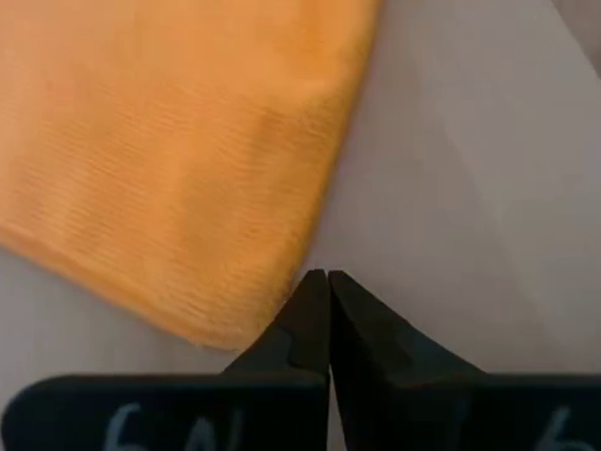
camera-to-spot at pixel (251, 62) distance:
11.7 cm.
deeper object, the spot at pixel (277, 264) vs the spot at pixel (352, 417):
The spot at pixel (277, 264).
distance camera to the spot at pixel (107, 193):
11.6 cm.
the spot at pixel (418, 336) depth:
6.9 cm.
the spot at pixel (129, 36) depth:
12.5 cm.
